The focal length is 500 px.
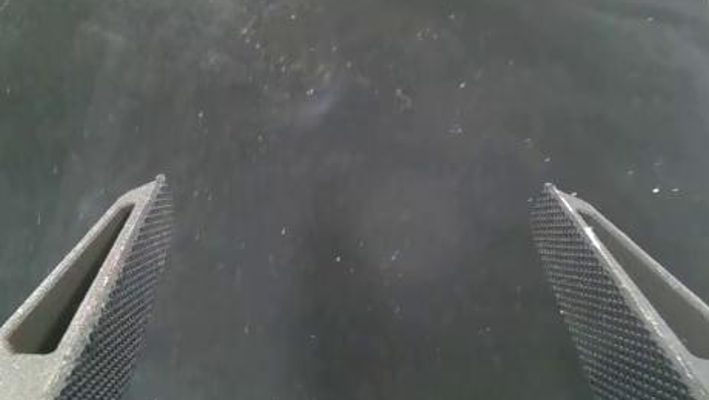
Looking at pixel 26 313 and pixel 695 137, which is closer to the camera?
pixel 26 313

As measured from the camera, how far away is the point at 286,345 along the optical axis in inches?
7.61

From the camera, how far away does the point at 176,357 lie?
18.3 centimetres

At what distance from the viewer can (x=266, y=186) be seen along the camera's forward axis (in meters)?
0.224

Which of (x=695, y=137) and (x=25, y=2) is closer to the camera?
(x=25, y=2)

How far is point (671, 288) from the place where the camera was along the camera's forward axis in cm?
9.6

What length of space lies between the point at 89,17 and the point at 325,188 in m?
0.152

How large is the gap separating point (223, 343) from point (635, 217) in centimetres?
20.3

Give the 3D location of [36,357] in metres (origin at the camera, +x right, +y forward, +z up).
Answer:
(-0.049, 0.072, -0.024)

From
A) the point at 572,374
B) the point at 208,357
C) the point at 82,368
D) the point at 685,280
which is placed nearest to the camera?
the point at 82,368

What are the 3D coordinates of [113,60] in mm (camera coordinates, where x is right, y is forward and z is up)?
(-119, 239, 69)

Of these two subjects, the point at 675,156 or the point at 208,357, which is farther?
the point at 675,156

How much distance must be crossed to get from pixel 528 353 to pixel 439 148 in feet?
0.335

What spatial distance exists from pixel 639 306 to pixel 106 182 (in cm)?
20.0

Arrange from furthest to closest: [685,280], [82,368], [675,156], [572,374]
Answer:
[675,156] → [685,280] → [572,374] → [82,368]

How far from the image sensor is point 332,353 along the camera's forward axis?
0.195 meters

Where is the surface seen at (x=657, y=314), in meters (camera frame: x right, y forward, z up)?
(0.053, 0.090, -0.020)

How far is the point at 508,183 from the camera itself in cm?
24.8

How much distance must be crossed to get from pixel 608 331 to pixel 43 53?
0.261m

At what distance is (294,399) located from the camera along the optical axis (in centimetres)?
18.4

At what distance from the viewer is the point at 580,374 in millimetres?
211

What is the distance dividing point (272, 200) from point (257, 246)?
2.3cm

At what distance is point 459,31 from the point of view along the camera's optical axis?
0.289 meters
